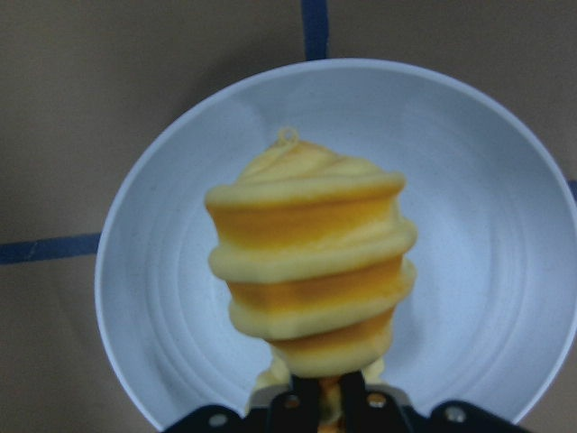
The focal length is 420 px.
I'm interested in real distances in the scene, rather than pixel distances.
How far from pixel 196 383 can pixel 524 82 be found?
0.20 meters

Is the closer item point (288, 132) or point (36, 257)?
point (288, 132)

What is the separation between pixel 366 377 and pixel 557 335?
0.11 metres

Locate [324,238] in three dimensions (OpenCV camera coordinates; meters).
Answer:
(0.008, 0.005, 0.099)

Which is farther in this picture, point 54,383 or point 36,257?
point 54,383

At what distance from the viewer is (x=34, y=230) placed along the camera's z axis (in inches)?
7.51

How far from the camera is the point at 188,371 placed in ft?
0.66

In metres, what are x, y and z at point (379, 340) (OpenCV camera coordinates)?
(0.023, 0.032, 0.110)

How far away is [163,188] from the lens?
0.544 feet

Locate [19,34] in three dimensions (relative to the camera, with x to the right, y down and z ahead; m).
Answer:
(-0.107, -0.072, 0.165)

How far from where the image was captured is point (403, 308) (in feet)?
0.66

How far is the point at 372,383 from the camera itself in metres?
0.12

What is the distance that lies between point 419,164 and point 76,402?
0.21m

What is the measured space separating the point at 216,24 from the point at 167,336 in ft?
0.45

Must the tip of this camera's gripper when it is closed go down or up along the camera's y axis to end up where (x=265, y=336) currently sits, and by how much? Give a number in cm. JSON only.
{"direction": "up", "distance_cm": 2.7}

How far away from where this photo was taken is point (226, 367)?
0.679 feet

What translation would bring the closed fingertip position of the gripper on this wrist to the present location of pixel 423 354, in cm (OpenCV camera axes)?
(5.4, 1.1, 4.9)

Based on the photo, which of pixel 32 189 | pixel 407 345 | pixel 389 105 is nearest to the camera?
pixel 389 105

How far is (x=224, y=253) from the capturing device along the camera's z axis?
0.11 m

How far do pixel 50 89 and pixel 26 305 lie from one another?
0.343 feet

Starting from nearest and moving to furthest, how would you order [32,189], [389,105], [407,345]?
[389,105] < [32,189] < [407,345]

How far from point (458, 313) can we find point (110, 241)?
0.523ft

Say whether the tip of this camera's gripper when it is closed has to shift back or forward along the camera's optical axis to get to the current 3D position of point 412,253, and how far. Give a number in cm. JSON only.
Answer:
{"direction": "forward", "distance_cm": 3.2}

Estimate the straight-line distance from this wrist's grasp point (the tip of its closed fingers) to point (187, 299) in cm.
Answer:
7.2

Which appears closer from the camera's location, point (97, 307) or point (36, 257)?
point (97, 307)

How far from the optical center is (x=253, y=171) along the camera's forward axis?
108mm

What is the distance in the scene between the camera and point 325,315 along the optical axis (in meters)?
0.10
